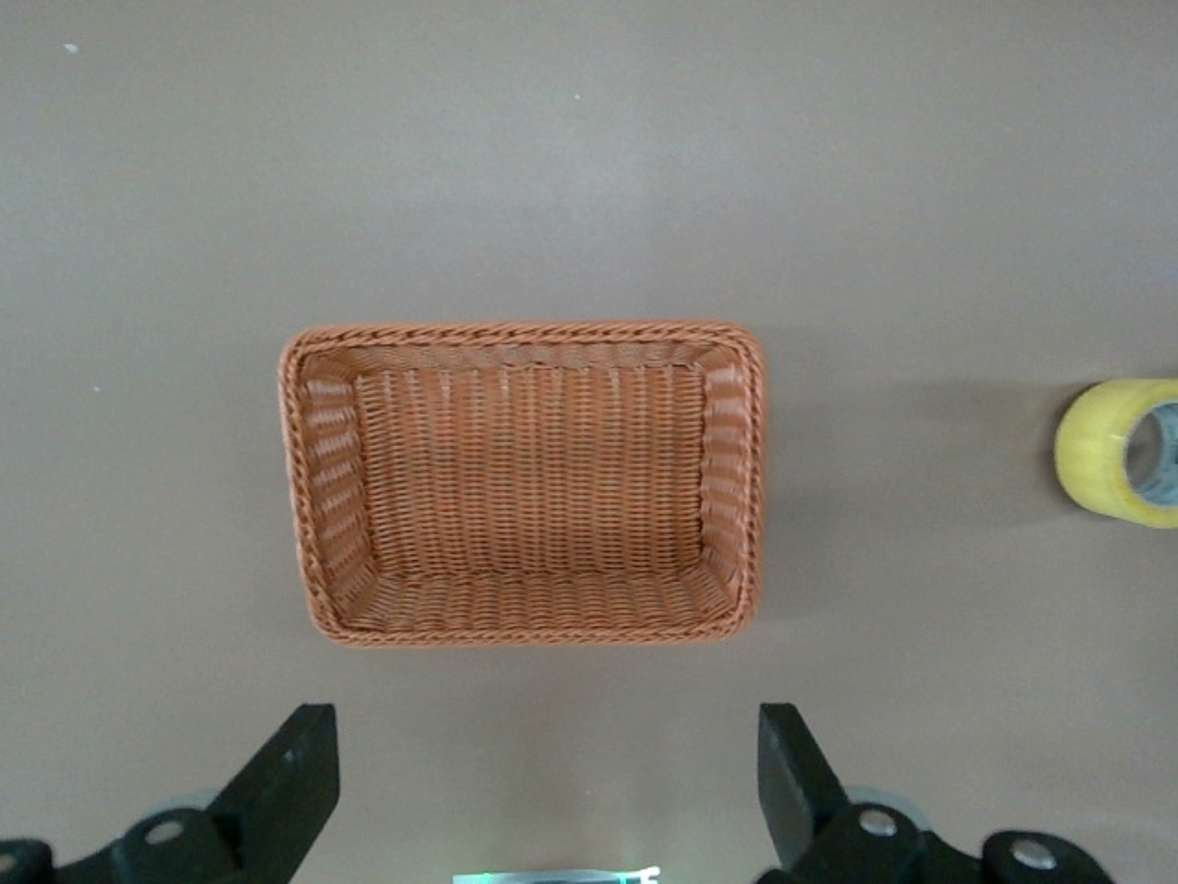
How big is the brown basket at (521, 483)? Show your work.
Physical size: about 34.2 cm
Edges: (292, 486), (762, 480)
Size in pixels = sqrt((762 - 292)^2 + (486 - 480)^2) = 470 px
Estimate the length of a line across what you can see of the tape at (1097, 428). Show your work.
Physical size: about 10.6 cm
Edges: (1116, 380), (1116, 516)
Size in pixels = 516 - 380 = 136 px
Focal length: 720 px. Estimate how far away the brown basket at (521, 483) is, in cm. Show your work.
Distance = focal length * physical size / size in pixels = 720 * 34.2 / 470 = 52.4 cm
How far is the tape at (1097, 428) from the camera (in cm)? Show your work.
Distance = focal length * physical size / size in pixels = 720 * 10.6 / 136 = 56.1 cm
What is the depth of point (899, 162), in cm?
52.8
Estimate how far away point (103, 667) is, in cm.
60.9
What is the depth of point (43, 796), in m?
0.636
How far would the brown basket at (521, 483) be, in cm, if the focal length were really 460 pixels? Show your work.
Distance = focal length * physical size / size in pixels = 460 * 34.2 / 470 = 33.5 cm
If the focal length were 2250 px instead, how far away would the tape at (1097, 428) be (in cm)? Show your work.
Distance = focal length * physical size / size in pixels = 2250 * 10.6 / 136 = 175.4 cm
